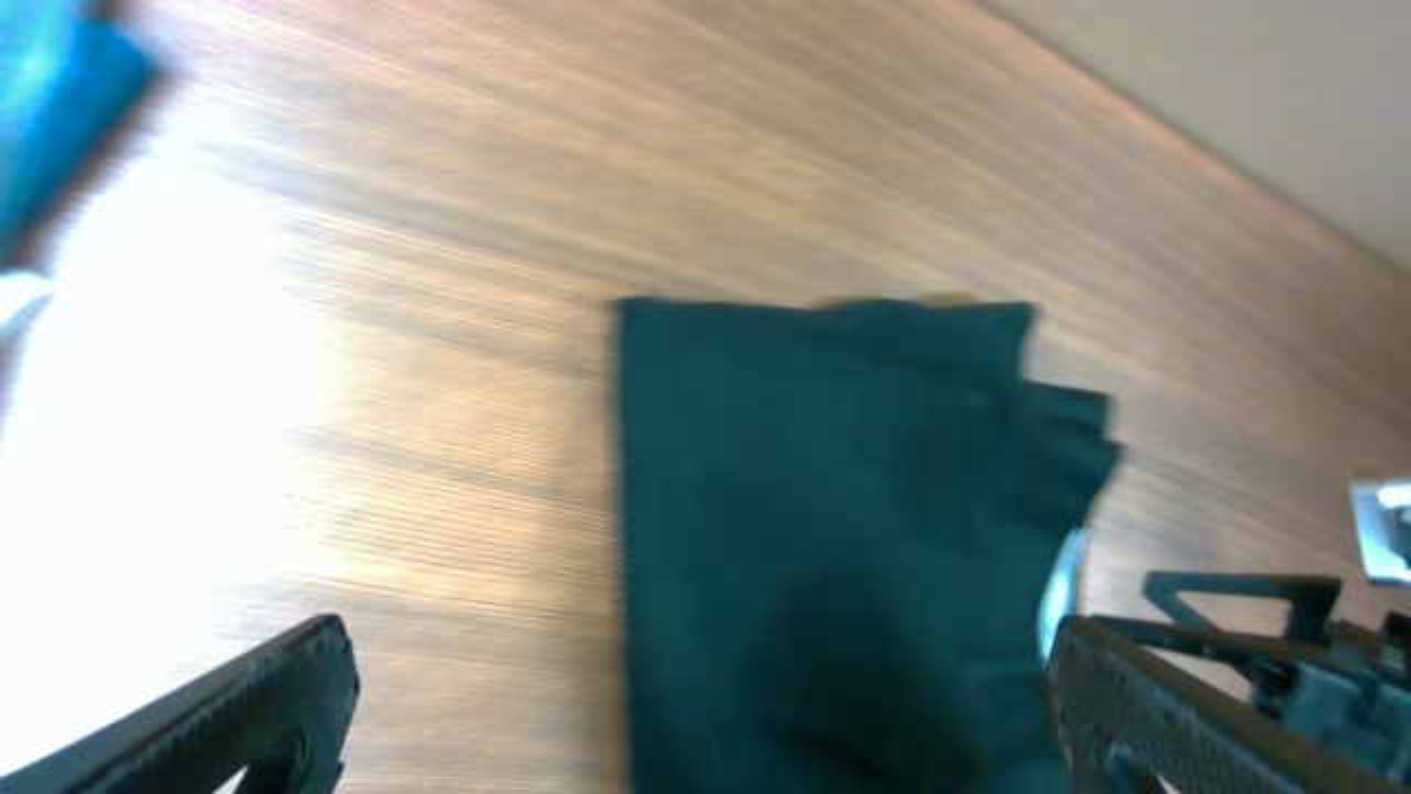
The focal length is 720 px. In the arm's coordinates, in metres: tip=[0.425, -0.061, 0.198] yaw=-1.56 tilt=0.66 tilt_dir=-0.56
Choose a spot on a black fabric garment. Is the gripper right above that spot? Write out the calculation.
Black fabric garment: at (865, 477)
Spot straight below the gripper: (500, 523)
Gap right in the picture ~ 0.174 m
Gap up in the picture ~ 0.019 m
Picture right, in the arm's axes = (cos(yaw), sin(yaw)) = (cos(-1.56), sin(-1.56)) = (0.011, -1.000)
Picture up, in the arm's axes = (-sin(yaw), cos(yaw)) = (1.000, 0.011)
Move = gap right * picture right + gap up * picture up = 0.174 * (0.011, -1.000) + 0.019 * (1.000, 0.011) = (0.021, -0.174) m
Goal = tip + move = (0.425, -0.061) + (0.021, -0.174) = (0.446, -0.235) m
Length of the move = sqrt(0.021**2 + (-0.174)**2) = 0.175 m
Lined up (within 0.02 m)? 0.175 >= 0.02, so no
